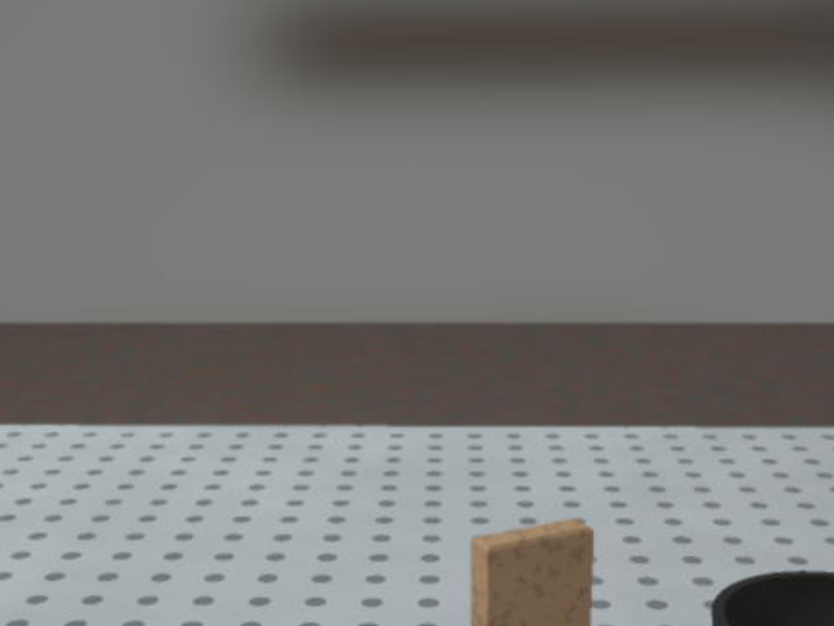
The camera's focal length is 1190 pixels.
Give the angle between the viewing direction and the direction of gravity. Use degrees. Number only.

79

